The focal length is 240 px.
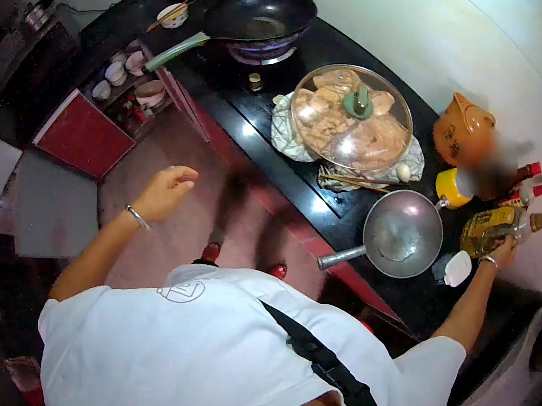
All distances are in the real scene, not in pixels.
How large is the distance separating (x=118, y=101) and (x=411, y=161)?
161.1 cm

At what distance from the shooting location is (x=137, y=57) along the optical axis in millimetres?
1046

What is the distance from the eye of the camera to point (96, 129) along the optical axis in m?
1.215

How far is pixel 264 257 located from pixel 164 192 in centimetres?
105.4

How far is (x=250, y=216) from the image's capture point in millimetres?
1320

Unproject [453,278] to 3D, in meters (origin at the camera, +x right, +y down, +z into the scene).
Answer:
(0.448, 0.190, 0.449)

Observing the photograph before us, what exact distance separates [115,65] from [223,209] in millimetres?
1094

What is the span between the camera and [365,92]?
49.9 centimetres

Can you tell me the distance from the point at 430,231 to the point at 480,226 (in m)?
0.176

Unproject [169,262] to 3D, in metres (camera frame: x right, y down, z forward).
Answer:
(-0.629, 0.361, 1.358)

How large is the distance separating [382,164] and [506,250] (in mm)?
395

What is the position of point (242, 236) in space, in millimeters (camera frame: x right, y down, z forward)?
(-164, 187, 1350)

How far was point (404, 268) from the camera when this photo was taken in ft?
1.632

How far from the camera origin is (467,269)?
448mm

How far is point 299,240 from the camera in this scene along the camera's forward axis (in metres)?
1.264

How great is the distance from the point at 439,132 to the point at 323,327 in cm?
61.9

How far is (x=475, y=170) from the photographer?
480 millimetres

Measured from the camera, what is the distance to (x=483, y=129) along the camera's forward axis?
0.424 m
